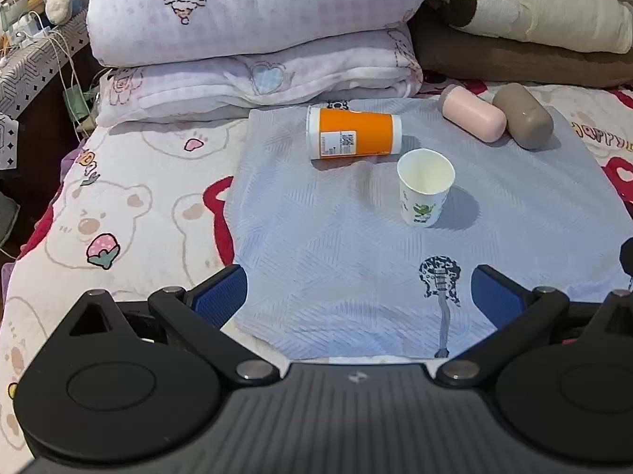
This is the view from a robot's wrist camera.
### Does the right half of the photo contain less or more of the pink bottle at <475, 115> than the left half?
more

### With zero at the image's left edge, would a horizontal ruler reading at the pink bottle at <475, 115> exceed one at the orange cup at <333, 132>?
yes

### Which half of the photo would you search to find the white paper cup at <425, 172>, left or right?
right

